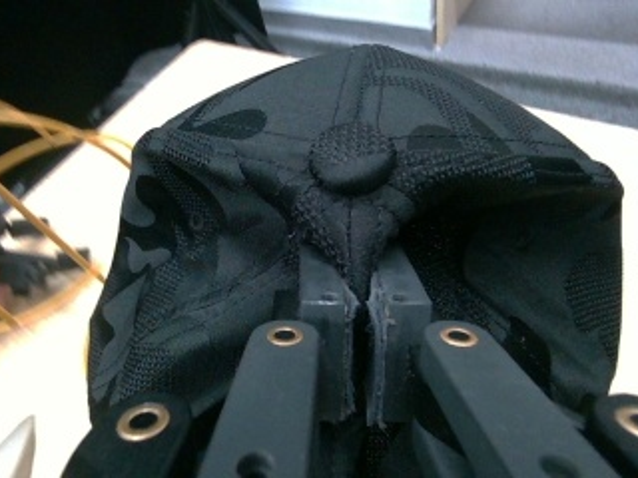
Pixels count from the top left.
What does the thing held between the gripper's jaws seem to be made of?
Woven fabric
Seen from the camera, which is farther off, the black cap near (x=357, y=200) or the point at (x=587, y=84)?
The point at (x=587, y=84).
please estimate depth for the point at (x=182, y=247)
5.0 in.
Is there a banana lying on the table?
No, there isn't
Which one is more distant from the lens: the point at (x=266, y=289) or the point at (x=148, y=98)?
The point at (x=148, y=98).
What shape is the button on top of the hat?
Round and domed
Distance of the point at (x=88, y=76) from the lens?
57.7 in.
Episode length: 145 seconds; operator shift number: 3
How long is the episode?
The episode is 145 seconds long.
